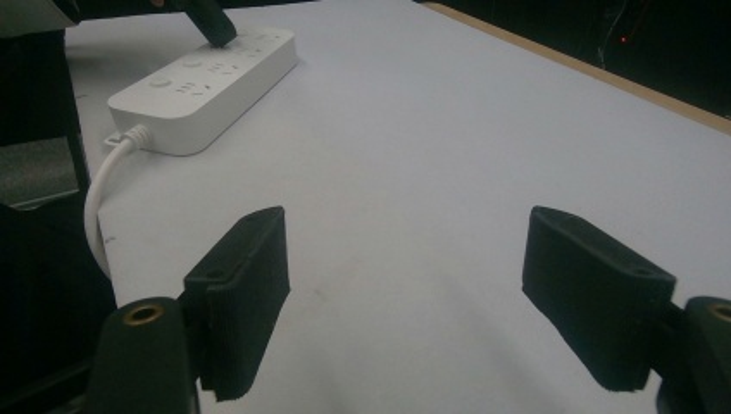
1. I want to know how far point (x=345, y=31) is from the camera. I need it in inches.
19.9 inches from the camera.
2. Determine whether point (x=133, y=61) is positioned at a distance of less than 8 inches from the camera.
No
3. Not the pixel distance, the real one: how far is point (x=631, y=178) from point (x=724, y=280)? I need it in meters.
Close to 0.097 meters.
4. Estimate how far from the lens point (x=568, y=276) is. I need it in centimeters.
It's 9.0 centimeters away.
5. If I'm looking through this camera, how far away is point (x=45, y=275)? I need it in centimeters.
20.8 centimeters, roughly.
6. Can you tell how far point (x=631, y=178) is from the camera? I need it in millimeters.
Around 292 millimeters.
